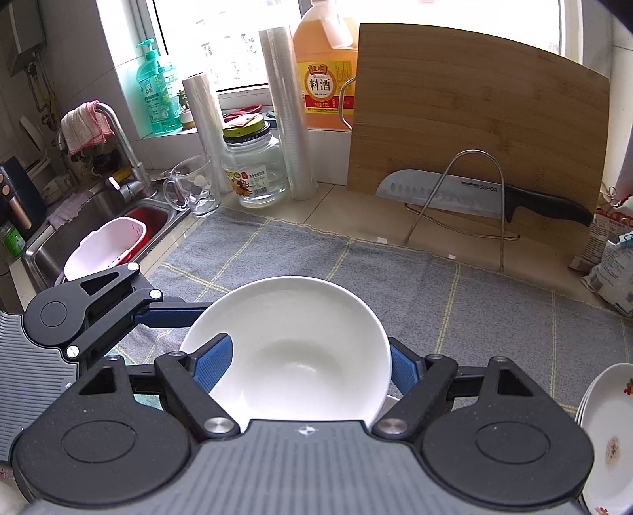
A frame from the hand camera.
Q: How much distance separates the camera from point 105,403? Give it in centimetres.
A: around 5.5 centimeters
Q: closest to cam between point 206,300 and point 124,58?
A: point 206,300
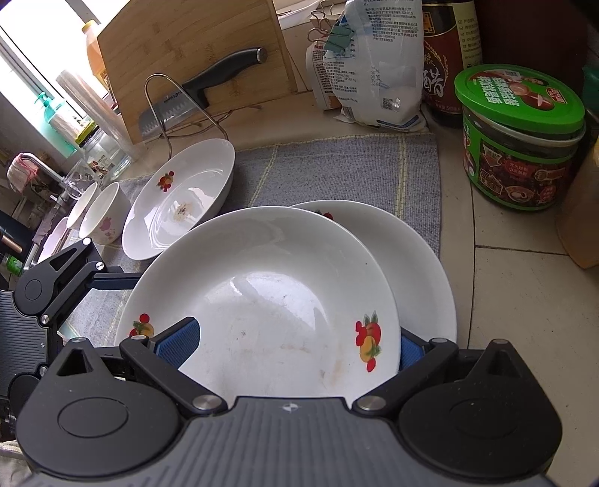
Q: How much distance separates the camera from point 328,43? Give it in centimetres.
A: around 20.5 centimeters
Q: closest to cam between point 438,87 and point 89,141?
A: point 438,87
